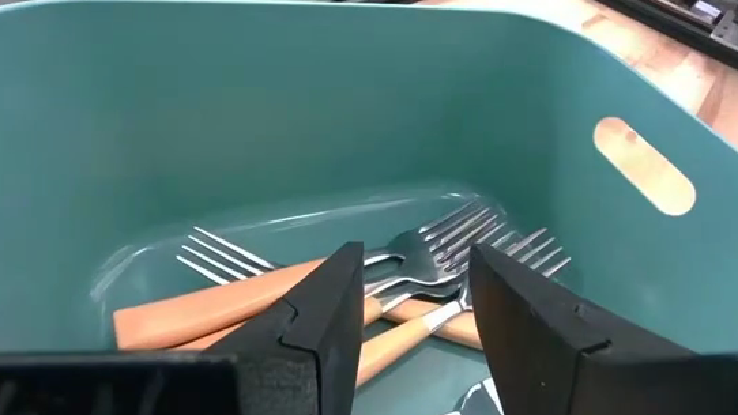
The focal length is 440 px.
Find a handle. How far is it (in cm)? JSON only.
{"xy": [158, 324], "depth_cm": 19.4}
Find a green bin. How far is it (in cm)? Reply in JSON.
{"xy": [294, 125], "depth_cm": 25.3}
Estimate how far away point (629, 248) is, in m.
0.245
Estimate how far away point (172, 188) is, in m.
0.243
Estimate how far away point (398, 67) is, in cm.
25.4
